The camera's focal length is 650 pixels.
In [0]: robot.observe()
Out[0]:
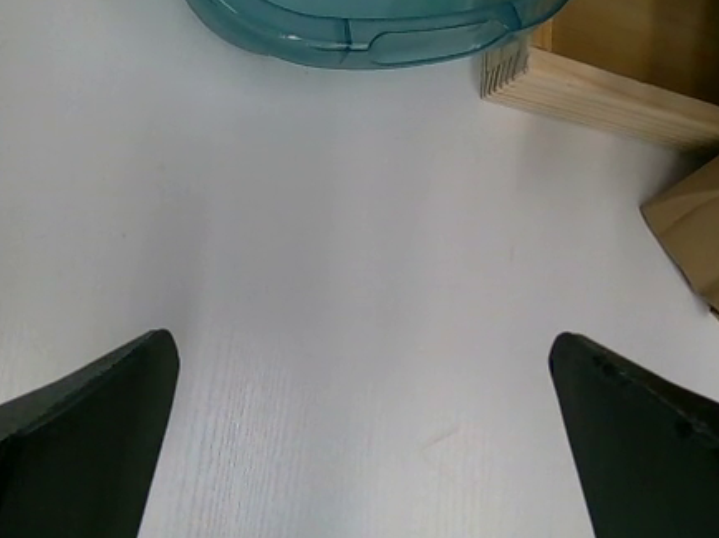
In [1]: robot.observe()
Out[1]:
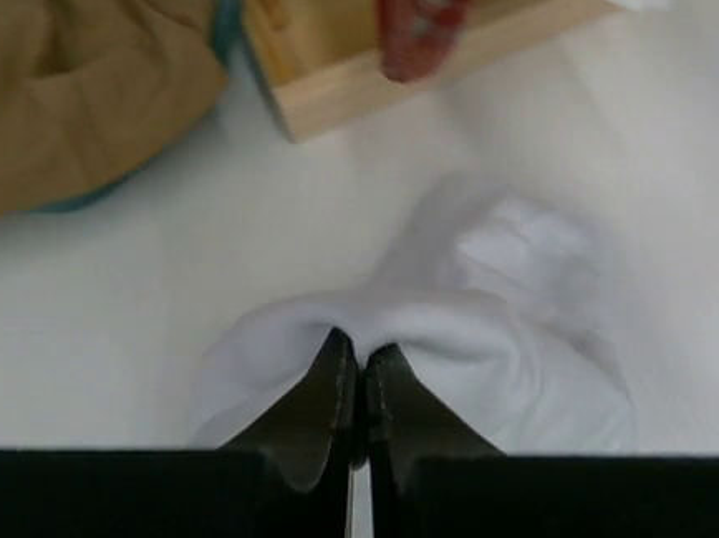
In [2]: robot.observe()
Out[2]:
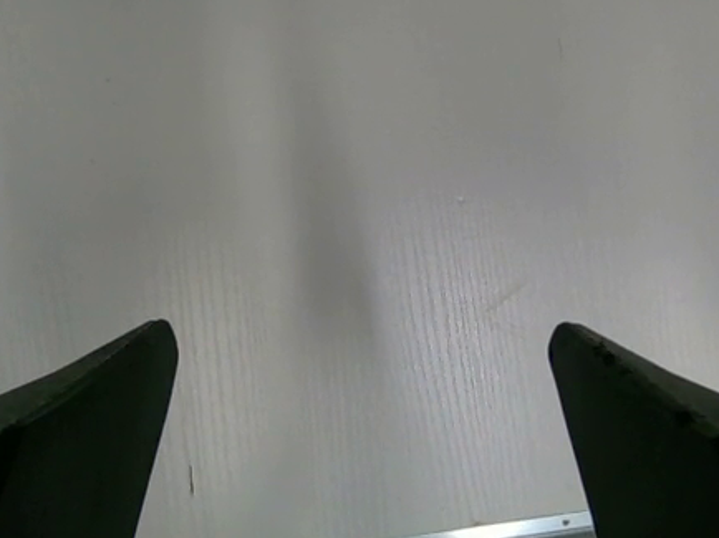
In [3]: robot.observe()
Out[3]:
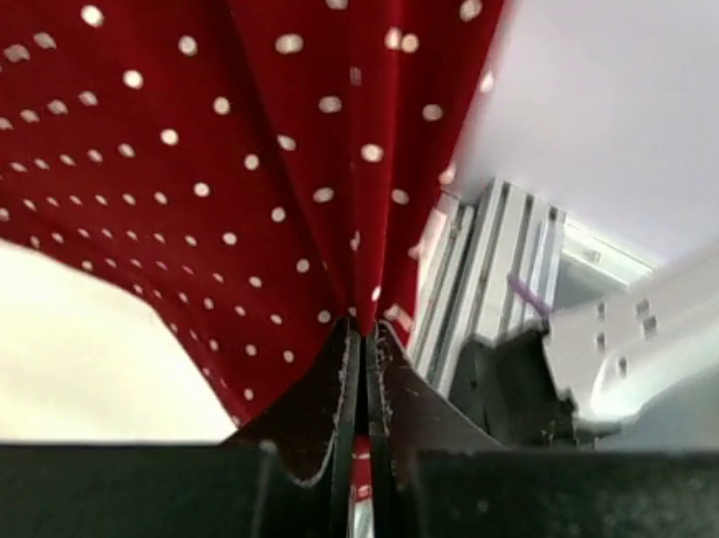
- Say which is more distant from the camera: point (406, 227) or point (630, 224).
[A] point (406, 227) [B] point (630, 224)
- B
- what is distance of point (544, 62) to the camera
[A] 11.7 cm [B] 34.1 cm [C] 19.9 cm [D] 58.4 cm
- D
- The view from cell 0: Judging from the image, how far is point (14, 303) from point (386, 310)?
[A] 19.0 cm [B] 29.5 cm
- A
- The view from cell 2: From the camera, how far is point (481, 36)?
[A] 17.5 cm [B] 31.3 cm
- B
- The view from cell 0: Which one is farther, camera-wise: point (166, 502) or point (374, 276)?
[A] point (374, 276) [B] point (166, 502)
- A
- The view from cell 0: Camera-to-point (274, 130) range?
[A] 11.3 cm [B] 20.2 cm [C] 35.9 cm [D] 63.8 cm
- C
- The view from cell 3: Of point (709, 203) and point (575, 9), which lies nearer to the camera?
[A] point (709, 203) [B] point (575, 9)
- B
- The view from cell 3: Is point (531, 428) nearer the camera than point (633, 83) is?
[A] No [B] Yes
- B
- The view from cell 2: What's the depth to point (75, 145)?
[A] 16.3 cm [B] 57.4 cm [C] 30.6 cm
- C
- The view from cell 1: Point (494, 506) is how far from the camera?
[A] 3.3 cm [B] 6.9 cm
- A
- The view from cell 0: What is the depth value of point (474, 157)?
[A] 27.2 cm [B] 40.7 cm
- B
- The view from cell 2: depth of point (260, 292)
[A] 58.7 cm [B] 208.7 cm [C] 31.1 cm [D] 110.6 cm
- C
